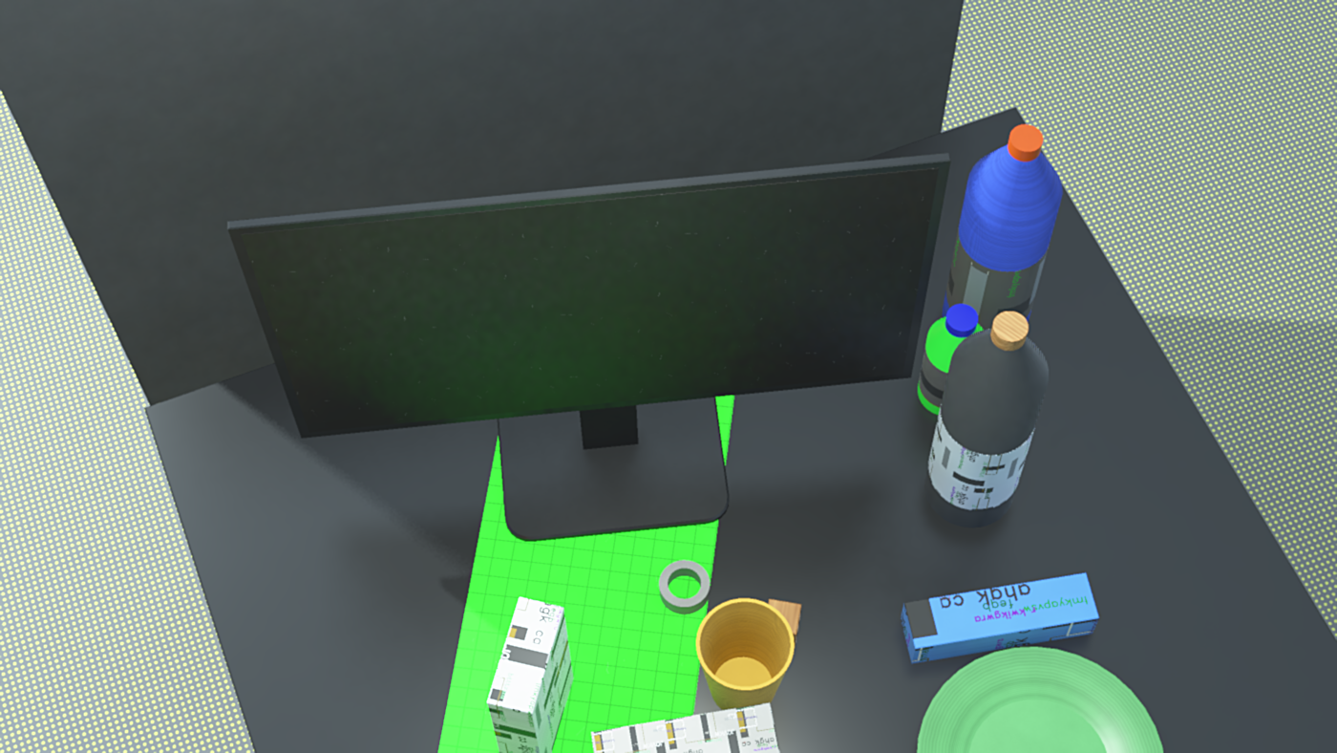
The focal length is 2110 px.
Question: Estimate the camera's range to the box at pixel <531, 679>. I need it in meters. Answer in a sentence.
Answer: The estimated depth of the box at pixel <531, 679> from the camera is 1.8 m.

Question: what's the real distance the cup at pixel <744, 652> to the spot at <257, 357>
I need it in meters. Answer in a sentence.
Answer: The direct distance between the cup at pixel <744, 652> and the spot at <257, 357> works out to 0.8 m.

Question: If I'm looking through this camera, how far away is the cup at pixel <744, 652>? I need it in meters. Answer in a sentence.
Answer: The distance from the camera to the cup at pixel <744, 652> is 2.0 m.

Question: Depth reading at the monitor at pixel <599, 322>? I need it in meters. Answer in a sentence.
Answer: Looking through the camera, the monitor at pixel <599, 322> is about 1.9 m away.

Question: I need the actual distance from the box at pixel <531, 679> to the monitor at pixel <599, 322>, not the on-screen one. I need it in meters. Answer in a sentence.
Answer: A string stretched from the box at pixel <531, 679> to the monitor at pixel <599, 322> would measure 0.3 m.

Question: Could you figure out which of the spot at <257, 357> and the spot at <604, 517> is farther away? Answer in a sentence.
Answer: Between the spot at <257, 357> and the spot at <604, 517>, the object deeper in the scene is the spot at <257, 357>.

